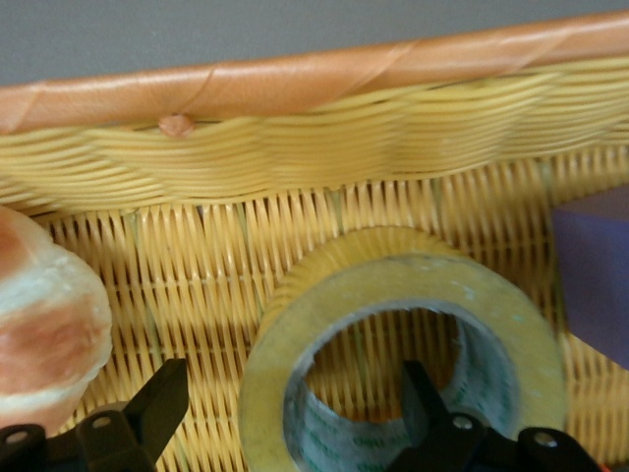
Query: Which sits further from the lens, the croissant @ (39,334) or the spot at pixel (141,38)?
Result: The spot at pixel (141,38)
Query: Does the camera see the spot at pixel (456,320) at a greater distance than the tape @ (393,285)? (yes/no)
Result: Yes
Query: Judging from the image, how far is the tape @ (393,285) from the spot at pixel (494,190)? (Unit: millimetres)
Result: 76mm
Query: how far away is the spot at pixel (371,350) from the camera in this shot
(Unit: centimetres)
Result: 17.5cm
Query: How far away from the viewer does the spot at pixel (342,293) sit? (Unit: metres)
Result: 0.118m
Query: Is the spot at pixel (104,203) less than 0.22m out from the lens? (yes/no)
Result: Yes
